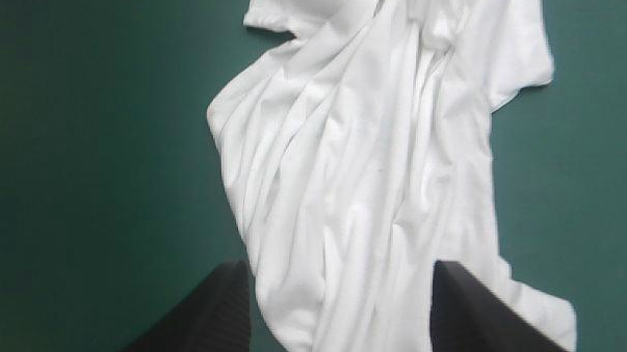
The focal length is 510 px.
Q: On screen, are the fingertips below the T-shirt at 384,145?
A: yes
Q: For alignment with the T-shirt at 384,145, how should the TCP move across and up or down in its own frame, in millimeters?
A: right by 39 mm, then down by 55 mm
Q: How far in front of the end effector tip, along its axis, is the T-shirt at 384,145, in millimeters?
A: approx. 273 mm
